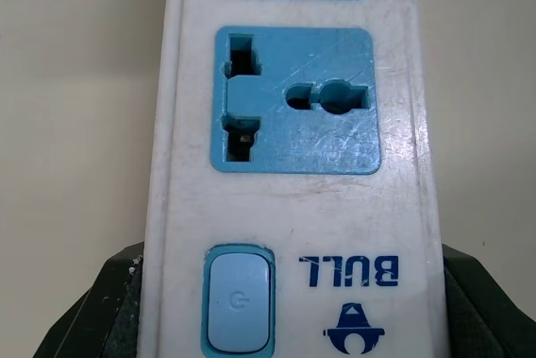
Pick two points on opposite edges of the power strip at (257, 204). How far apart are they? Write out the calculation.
Physical size: about 5.7 cm
Edge pixels: (149, 204), (435, 204)
Apparent size = 435 - 149 = 286 px
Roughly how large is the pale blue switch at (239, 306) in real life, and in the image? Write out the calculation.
Physical size: about 1.8 cm
Edge pixels: (239, 253), (239, 352)
Apparent size = 352 - 253 = 99 px
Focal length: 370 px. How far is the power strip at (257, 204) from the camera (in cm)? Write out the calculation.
Distance from the camera = focal length * physical size / apparent size = 370 * 5.7 / 286 = 7.4 cm
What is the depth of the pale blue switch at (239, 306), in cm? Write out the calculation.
Distance from the camera = focal length * physical size / apparent size = 370 * 1.8 / 99 = 6.7 cm
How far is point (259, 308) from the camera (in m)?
0.070
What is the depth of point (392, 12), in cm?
8.3
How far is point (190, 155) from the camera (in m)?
0.077
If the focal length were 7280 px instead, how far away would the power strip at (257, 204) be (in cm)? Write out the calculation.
Distance from the camera = focal length * physical size / apparent size = 7280 * 5.7 / 286 = 145.1 cm
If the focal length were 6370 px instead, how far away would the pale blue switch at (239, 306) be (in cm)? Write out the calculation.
Distance from the camera = focal length * physical size / apparent size = 6370 * 1.8 / 99 = 115.8 cm
